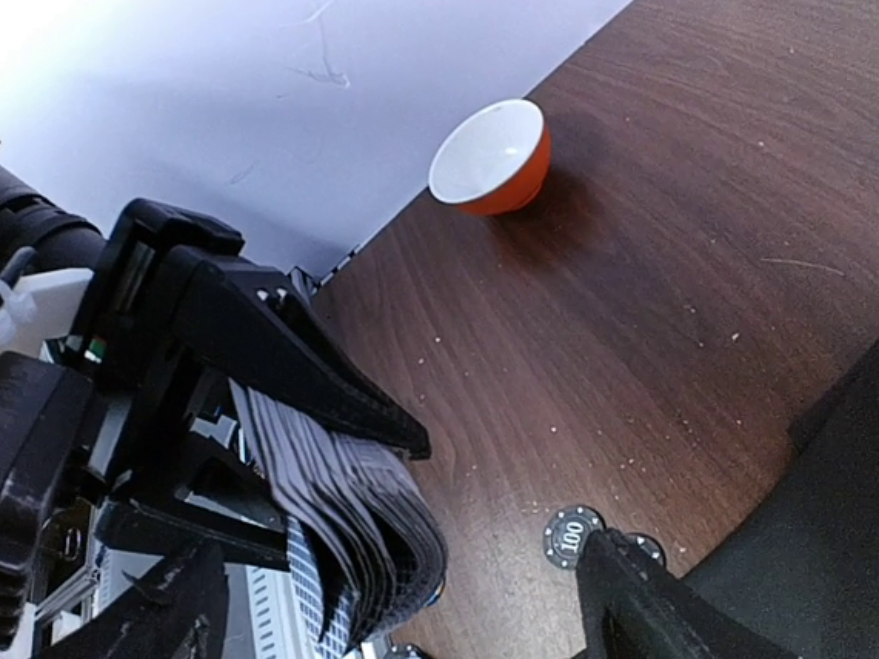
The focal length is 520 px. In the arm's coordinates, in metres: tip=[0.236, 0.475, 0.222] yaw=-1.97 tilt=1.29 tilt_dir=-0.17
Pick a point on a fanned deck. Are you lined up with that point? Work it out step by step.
Fanned deck: pixel (357, 511)
Where the gripper would land if it went straight down: (661, 619)
Error right in the image: about -0.010 m
Error up in the image: about 0.014 m
Image right, in the arm's axes = (cos(yaw), sin(yaw)) = (cos(-1.97), sin(-1.97)) = (-0.389, -0.921)
Image up, in the arm's axes = (-sin(yaw), cos(yaw)) = (0.921, -0.389)
Move = error right * image right + error up * image up = -0.010 * (-0.389, -0.921) + 0.014 * (0.921, -0.389) = (0.017, 0.004) m
Goal = tip + move = (0.236, 0.475) + (0.017, 0.004) = (0.253, 0.479) m
Distance to move = sqrt(0.017^2 + 0.004^2) = 0.017 m
Lined up (within 0.02 m)? 0.017 < 0.02, so yes
